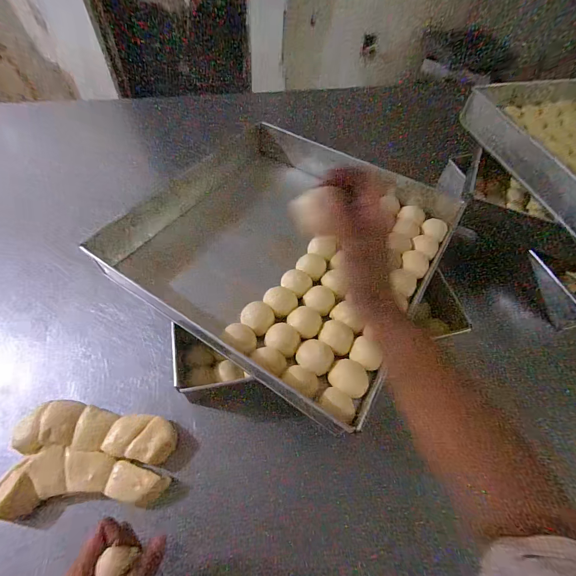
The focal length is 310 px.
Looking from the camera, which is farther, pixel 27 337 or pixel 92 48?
pixel 92 48

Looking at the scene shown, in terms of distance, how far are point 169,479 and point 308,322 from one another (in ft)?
0.803

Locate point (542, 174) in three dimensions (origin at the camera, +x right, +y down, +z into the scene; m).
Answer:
(0.413, -0.185, 0.501)

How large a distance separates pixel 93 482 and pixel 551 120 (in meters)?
0.975

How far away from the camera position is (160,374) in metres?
0.433

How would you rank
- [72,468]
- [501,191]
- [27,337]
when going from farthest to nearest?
[501,191] > [27,337] > [72,468]

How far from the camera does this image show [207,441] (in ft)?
1.254

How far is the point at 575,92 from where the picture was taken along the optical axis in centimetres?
66.2

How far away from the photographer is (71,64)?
176.4cm

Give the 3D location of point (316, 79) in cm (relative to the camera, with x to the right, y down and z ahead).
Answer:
(11.1, -82.0, 120.9)

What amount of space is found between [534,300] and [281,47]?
45.52 inches

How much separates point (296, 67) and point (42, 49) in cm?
152.9

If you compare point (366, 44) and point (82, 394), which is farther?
point (366, 44)

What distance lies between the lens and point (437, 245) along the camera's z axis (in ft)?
1.601

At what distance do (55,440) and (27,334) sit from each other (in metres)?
0.194

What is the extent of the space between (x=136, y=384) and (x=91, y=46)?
222.5 cm

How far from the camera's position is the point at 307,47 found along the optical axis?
44.29 inches

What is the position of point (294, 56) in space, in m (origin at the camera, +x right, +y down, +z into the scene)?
(0.025, -0.854, 1.138)

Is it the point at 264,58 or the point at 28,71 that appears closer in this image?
the point at 264,58

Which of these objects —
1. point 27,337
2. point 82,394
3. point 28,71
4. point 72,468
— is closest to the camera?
point 72,468

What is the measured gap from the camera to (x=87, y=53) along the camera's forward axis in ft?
5.831

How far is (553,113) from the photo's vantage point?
63.1cm

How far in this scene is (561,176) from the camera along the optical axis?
46.8cm
